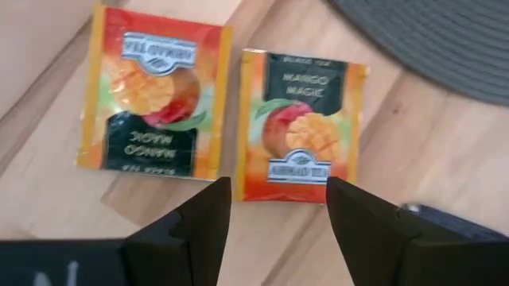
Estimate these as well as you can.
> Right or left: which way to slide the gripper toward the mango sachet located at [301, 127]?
right
